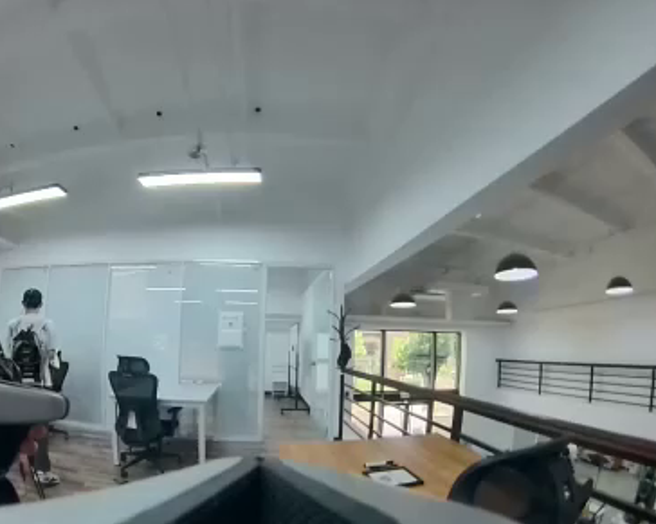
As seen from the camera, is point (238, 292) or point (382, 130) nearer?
point (382, 130)

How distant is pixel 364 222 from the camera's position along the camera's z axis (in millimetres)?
3338

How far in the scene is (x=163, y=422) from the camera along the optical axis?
1.924 metres

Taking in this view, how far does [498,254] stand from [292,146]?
5.472 meters

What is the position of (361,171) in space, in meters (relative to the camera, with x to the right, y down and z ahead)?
(0.426, -1.119, 3.483)

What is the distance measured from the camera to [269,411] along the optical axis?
14.153ft

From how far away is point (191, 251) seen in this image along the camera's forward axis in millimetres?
3369

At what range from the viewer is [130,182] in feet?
10.557

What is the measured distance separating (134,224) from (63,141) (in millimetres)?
1453

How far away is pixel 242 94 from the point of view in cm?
257.5

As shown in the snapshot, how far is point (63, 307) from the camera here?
8.673 feet

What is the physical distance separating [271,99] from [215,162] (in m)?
1.097

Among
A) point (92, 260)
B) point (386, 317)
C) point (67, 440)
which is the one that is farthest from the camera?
point (386, 317)

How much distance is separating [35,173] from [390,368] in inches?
338.40

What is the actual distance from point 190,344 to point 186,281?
0.843m

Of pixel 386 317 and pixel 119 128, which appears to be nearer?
pixel 119 128

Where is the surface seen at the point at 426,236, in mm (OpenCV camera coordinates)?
(774, -212, 2206)

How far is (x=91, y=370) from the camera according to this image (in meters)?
2.503

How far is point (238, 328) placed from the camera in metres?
3.246

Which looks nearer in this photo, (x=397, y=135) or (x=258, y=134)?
(x=397, y=135)

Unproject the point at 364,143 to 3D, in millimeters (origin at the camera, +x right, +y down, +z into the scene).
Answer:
(460, -1408, 3284)

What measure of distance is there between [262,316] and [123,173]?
2.726 metres

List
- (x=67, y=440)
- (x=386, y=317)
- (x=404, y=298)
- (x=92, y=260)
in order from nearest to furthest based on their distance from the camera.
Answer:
(x=67, y=440)
(x=92, y=260)
(x=404, y=298)
(x=386, y=317)
